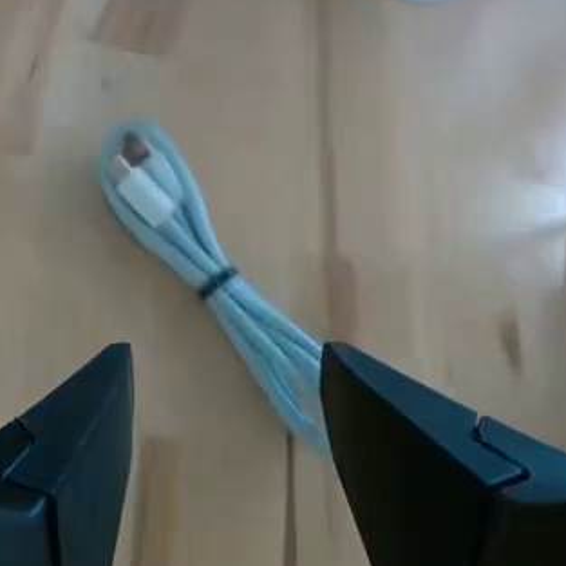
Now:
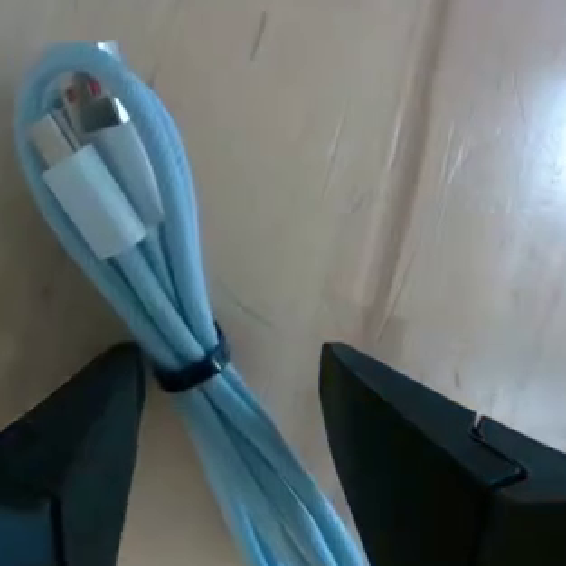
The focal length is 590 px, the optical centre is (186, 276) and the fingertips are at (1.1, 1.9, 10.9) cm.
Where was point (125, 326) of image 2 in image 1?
[171, 268]
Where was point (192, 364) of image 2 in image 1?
[214, 276]
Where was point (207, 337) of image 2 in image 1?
[220, 263]
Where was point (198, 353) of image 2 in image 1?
[216, 269]
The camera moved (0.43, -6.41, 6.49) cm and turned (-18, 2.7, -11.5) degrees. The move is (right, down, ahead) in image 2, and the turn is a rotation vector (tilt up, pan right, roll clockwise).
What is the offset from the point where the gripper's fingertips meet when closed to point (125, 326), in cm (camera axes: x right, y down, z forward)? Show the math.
In image 1: (171, 268)
Lens distortion: small
Without the rotation = (171, 268) rotated by (18, -2.7, 11.5) degrees = (163, 70)
Shift in y = 70 - 326 = -256 px
Pixels from centre = 70 - 276 = -206 px
Depth = (focal length * move down - pixels from centre * move ahead) / shift = (590 * (-6.41) - (-206) * 6.49) / (-256) = (-3781.9 - (-1336.94)) / (-256) = -2444.96 / (-256) = 9.6 cm
Right of the camera = (x - centre x) * depth / focal length = (125 - 186) * 9.6 / 590 = -1.0 cm
Down from the camera = (y - centre y) * depth / focal length = (326 - 276) * 9.6 / 590 = 0.8 cm
Offset = (right, down, depth) - fingertips = (-1.0, 0.8, 9.6) - (1.1, 1.9, 10.9) = (-2.1, -1.1, -1.3) cm
Is that point where the fingertips would close? maybe
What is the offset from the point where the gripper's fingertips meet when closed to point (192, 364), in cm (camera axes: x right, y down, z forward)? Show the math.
In image 1: (214, 276)
Lens distortion: small
Without the rotation = (214, 276) rotated by (18, -2.7, 11.5) degrees = (206, 89)
Shift in y = 89 - 364 = -275 px
Pixels from centre = 89 - 276 = -187 px
Depth = (focal length * move down - pixels from centre * move ahead) / shift = (590 * (-6.41) - (-187) * 6.49) / (-275) = (-3781.9 - (-1213.63)) / (-275) = -2568.27 / (-275) = 9.3 cm
Right of the camera = (x - centre x) * depth / focal length = (192 - 186) * 9.3 / 590 = 0.1 cm
Down from the camera = (y - centre y) * depth / focal length = (364 - 276) * 9.3 / 590 = 1.4 cm
Offset = (right, down, depth) - fingertips = (0.1, 1.4, 9.3) - (1.1, 1.9, 10.9) = (-1.0, -0.5, -1.6) cm
Is that point where the fingertips would close? yes
